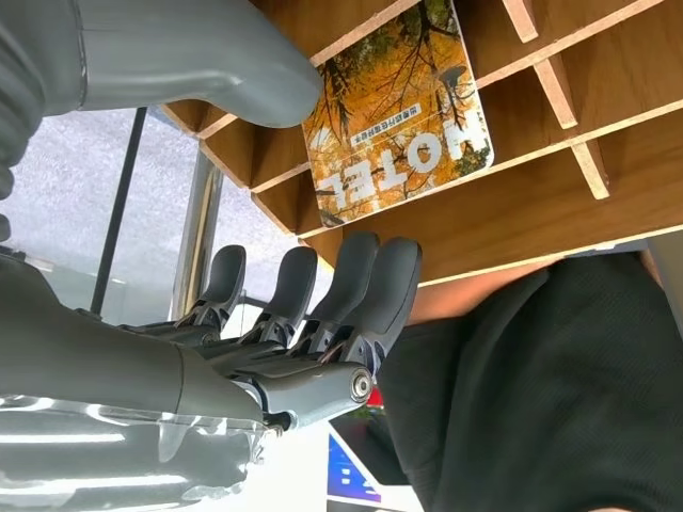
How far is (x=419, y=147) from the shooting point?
0.403 ft

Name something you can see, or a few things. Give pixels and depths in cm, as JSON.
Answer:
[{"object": "card", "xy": [399, 116], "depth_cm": 12.7}]

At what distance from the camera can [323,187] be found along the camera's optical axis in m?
0.142

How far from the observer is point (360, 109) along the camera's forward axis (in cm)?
13.4

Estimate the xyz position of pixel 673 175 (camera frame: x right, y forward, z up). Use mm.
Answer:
(91, 129, 22)

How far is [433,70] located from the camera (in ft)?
0.393

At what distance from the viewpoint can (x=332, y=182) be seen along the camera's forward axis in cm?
14.0

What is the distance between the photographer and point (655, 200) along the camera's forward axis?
0.130 m

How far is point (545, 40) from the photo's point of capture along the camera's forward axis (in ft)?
0.348

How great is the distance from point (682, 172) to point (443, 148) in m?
0.067

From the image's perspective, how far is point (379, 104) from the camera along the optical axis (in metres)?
0.130

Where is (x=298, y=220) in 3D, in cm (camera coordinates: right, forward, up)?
(-1.7, 18.0, 1.4)
